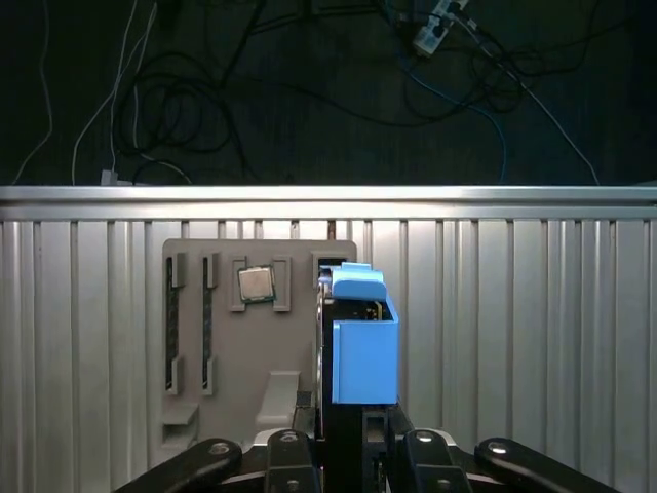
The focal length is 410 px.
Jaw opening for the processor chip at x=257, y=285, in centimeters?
Best guess: 3.5cm.
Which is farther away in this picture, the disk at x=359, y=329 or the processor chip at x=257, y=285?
I'd go with the processor chip.
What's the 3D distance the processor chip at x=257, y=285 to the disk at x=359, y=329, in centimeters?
My estimate is 31.9cm.
